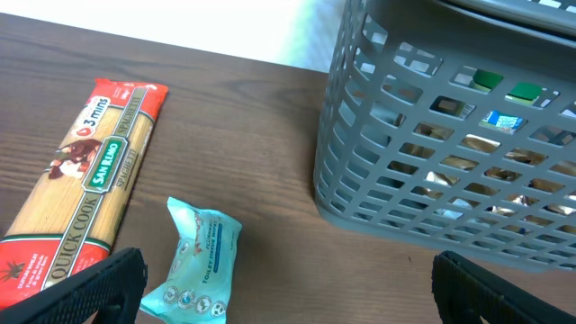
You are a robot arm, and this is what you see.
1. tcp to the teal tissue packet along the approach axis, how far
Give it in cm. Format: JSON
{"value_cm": 9.2}
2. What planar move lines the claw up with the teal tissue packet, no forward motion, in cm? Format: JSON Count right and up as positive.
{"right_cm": -8.2, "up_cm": -13.3}
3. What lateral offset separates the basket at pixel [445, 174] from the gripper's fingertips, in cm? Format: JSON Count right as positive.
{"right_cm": 13.0}
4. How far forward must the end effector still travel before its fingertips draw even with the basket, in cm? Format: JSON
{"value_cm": 14.5}
